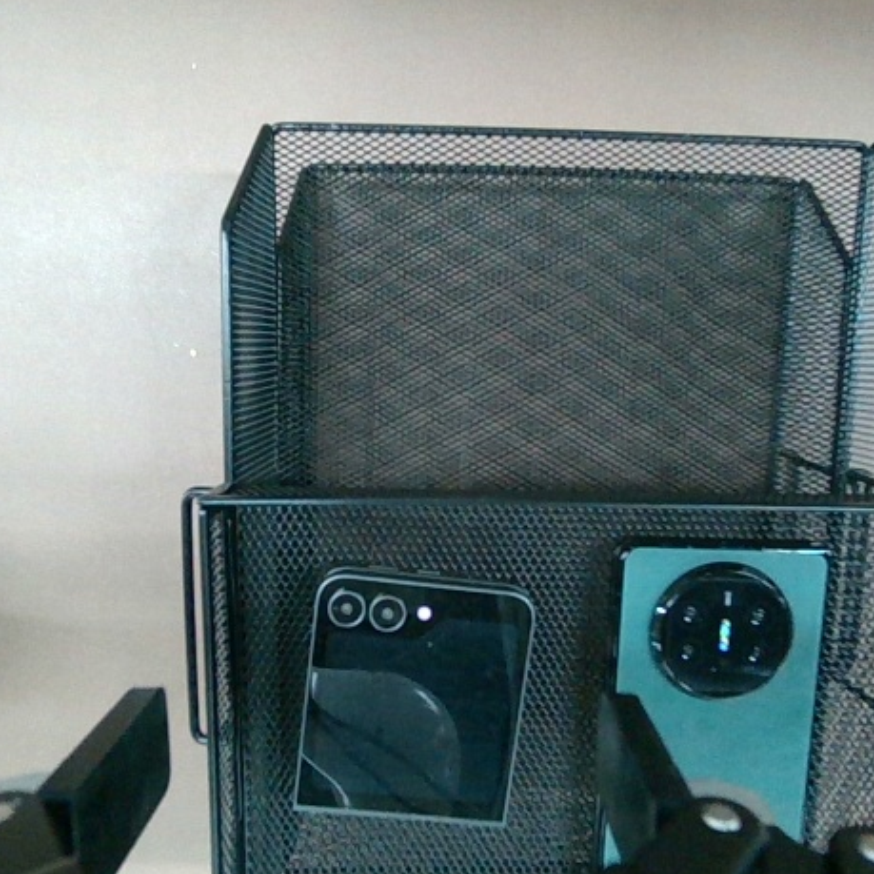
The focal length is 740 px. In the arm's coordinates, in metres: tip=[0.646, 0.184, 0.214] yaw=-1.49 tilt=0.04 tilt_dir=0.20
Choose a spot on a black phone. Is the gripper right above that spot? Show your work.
Black phone: pixel (419, 654)
Where the gripper would land: (404, 609)
Offset right in the image ≈ 0.005 m
Offset up in the image ≈ -0.015 m
Image right, in the arm's axes = (cos(yaw), sin(yaw)) = (cos(-1.49), sin(-1.49)) = (0.081, -0.997)
Image up, in the arm's axes = (-sin(yaw), cos(yaw)) = (0.997, 0.081)
Move = offset right × image right + offset up × image up = 0.005 × (0.081, -0.997) + (-0.015) × (0.997, 0.081) = (-0.015, -0.006) m
New position = tip + move = (0.646, 0.184) + (-0.015, -0.006) = (0.631, 0.178) m
Length of the move = √((-0.015)² + (-0.006)²) = 0.016 m
Lined up (within 0.02 m)? 0.016 < 0.02, so yes
